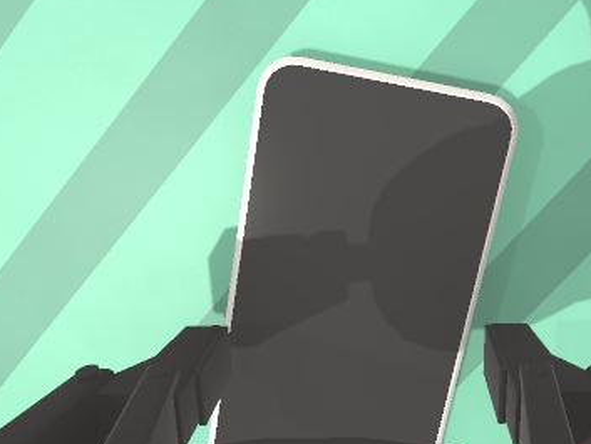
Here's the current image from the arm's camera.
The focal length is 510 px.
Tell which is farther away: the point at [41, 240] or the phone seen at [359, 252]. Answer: The point at [41, 240]
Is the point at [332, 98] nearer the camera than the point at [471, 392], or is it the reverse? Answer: The point at [332, 98]
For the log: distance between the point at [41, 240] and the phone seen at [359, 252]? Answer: About 3.5 inches
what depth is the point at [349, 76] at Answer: About 4.9 inches
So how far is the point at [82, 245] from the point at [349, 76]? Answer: About 3.6 inches
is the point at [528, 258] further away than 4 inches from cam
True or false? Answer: True
